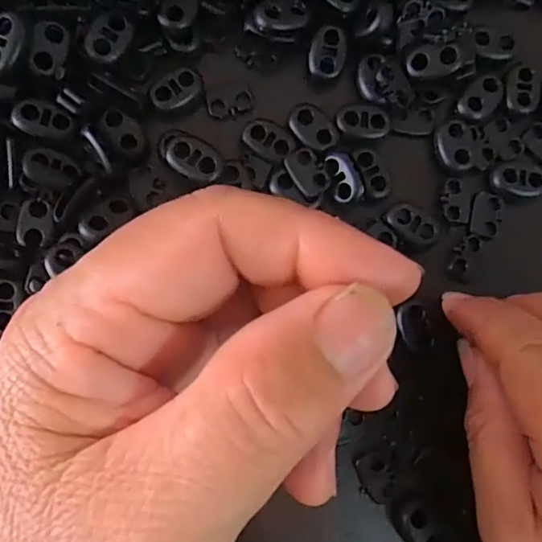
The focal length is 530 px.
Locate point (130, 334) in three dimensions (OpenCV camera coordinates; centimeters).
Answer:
(-2.5, 1.1, 9.4)

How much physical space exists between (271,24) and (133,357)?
146 millimetres

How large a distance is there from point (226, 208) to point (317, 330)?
0.090ft

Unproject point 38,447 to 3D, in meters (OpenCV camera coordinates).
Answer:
(-0.039, 0.030, 0.089)

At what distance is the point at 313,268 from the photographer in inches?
3.89

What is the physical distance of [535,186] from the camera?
0.204 meters

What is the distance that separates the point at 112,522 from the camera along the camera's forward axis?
0.084 metres

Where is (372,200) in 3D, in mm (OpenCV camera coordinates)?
(39, -27, 203)

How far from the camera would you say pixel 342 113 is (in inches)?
7.91

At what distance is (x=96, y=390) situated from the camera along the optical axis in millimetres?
93

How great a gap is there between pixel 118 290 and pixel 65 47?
132mm

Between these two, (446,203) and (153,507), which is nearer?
(153,507)

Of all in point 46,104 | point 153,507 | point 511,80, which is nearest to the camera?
point 153,507

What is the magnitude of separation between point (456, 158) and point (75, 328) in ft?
0.530

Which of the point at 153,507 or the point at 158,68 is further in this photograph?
the point at 158,68

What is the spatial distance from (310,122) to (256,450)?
143 millimetres

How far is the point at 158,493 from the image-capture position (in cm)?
8.4

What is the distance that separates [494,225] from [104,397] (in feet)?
0.547

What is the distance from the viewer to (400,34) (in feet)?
0.665

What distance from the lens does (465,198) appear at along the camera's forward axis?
20.4 centimetres

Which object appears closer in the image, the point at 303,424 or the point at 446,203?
the point at 303,424

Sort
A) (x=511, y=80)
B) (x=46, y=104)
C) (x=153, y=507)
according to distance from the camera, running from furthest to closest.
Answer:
(x=511, y=80)
(x=46, y=104)
(x=153, y=507)

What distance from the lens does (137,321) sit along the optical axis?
9.4 cm
